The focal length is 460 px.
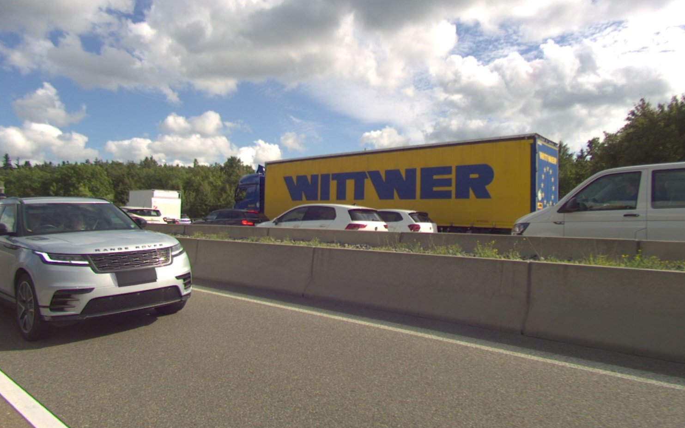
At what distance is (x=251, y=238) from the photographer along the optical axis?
10616 mm

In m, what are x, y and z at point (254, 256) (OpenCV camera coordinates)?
(-1.65, 0.77, 8.59)

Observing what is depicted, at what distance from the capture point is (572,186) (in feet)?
24.6

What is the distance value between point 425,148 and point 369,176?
2.85m

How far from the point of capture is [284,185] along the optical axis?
22.8 meters

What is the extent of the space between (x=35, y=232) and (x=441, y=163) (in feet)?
44.2

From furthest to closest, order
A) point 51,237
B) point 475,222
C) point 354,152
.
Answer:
point 354,152
point 475,222
point 51,237

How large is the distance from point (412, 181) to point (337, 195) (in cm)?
385

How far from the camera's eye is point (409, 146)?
1826 centimetres

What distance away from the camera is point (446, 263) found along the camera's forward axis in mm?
6121

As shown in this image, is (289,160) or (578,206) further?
(289,160)

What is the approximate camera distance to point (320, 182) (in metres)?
21.3

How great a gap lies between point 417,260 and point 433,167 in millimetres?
11731

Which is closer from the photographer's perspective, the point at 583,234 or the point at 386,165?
the point at 583,234

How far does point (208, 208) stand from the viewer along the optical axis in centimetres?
5938

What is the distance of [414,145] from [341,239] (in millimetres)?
9943

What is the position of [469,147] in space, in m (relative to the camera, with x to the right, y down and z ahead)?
(4.58, -2.32, 16.67)

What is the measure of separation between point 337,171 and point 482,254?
46.9ft

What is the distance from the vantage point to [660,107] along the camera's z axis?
94.8ft

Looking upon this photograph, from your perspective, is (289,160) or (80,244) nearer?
(80,244)

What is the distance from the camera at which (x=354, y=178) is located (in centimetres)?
2002

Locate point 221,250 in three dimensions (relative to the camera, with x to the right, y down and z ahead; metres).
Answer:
(-2.44, 0.70, 9.28)

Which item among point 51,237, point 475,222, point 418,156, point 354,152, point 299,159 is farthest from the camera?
point 299,159
